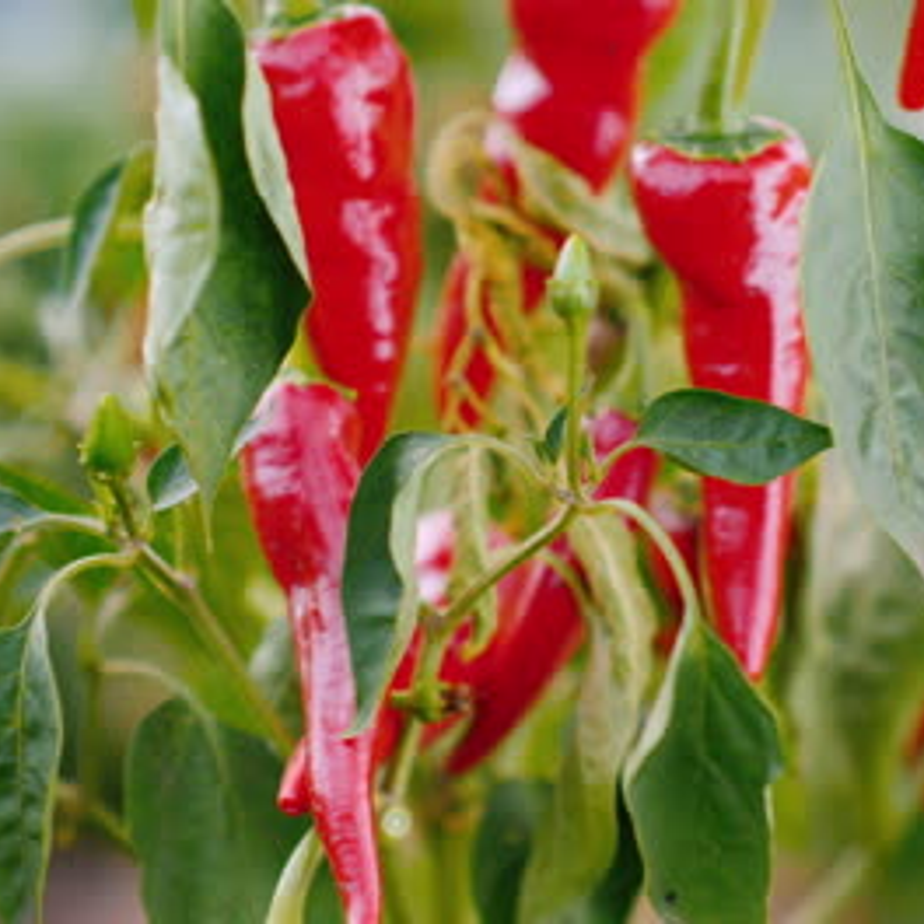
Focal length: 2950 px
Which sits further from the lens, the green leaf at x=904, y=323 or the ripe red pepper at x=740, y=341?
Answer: The ripe red pepper, by depth.
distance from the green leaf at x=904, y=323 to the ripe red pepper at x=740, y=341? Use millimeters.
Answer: About 92 millimeters apart.
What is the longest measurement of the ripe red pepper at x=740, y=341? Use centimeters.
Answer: My estimate is 11.2 centimeters.
